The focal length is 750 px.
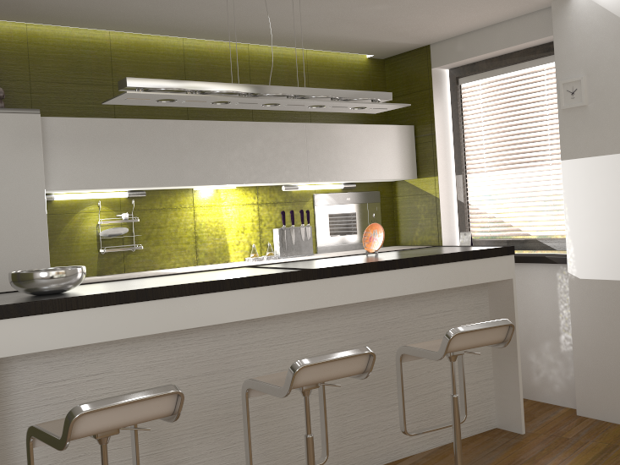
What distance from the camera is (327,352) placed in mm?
3947

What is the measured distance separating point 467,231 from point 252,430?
2.82m

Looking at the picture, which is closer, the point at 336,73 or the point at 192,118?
the point at 192,118

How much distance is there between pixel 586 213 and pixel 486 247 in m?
0.68

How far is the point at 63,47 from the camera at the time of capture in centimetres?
480

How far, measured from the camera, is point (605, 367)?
4592 mm

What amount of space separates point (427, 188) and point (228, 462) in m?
3.06

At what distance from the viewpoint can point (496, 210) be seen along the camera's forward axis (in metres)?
5.63

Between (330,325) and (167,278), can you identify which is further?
(330,325)

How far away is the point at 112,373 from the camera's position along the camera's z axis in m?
3.31

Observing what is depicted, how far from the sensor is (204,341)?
11.7 ft

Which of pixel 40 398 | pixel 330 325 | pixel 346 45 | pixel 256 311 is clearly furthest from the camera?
pixel 346 45

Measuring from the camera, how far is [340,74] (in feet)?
19.8

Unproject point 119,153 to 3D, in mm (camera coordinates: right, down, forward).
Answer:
(-1169, -487, 4655)

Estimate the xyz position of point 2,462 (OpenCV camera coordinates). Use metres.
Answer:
(-1.22, 0.91, 3.06)

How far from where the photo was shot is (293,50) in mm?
5774

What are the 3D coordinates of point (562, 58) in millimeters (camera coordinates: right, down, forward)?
(1604, -1106, 4689)

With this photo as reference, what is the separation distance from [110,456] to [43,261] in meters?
1.41

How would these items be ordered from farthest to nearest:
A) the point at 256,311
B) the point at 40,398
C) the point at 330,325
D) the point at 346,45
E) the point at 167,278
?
the point at 346,45
the point at 330,325
the point at 167,278
the point at 256,311
the point at 40,398

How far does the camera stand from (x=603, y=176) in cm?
450

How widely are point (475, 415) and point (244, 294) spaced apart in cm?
191

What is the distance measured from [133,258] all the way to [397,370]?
2.17 meters
